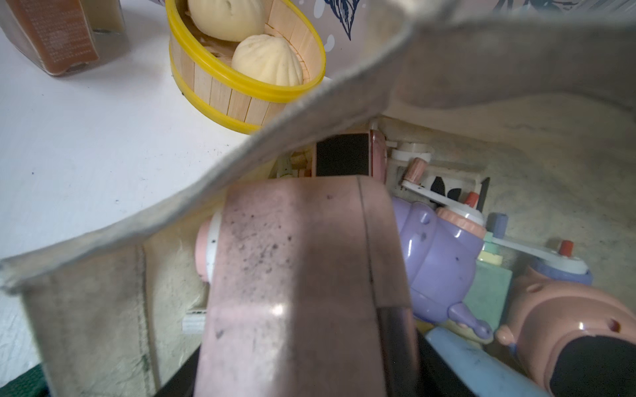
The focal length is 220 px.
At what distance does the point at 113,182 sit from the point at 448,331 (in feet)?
0.878

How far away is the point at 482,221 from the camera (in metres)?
0.152

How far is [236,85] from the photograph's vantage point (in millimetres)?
200

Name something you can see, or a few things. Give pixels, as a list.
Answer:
- pink sharpener (295, 275)

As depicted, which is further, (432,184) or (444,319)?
(432,184)

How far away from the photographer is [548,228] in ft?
0.600

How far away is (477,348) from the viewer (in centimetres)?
13.1

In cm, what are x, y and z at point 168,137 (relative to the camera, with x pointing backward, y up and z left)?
(-21.5, 5.3, 14.2)

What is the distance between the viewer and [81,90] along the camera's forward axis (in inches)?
7.64

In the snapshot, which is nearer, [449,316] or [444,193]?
[449,316]

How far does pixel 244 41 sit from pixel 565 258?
329 millimetres

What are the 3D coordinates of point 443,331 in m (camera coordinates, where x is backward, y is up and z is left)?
(-0.140, -0.080, -0.080)

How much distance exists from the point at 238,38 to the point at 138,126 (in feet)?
0.429

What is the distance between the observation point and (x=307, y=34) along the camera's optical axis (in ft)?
0.926

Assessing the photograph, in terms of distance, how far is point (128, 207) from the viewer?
179 millimetres

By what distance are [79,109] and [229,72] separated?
12.8 centimetres

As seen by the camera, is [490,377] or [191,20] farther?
[191,20]

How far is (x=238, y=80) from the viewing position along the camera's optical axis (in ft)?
0.655
